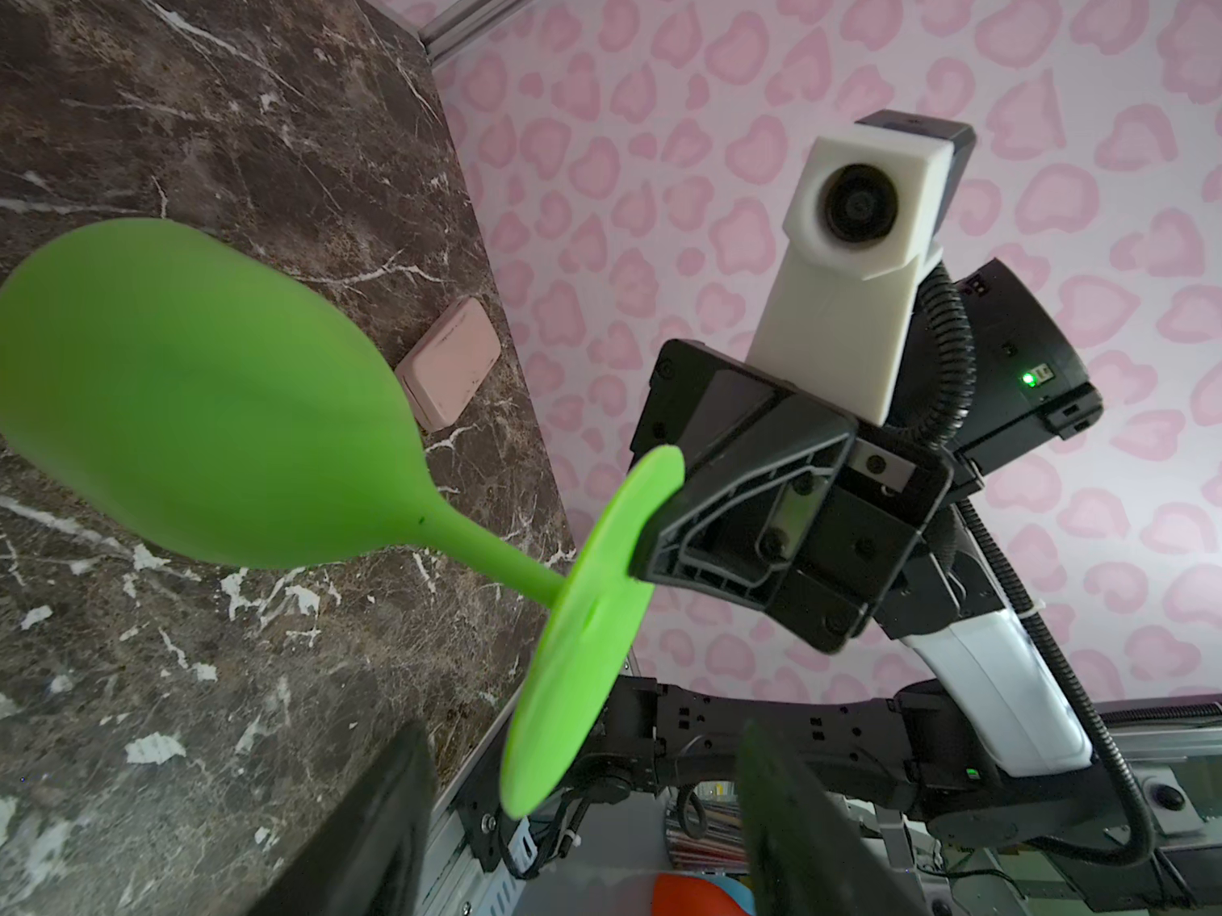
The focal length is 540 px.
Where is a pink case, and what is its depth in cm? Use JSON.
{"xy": [443, 371], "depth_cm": 50.9}
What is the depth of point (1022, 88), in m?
0.559
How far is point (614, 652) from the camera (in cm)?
13.2
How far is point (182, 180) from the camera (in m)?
0.354
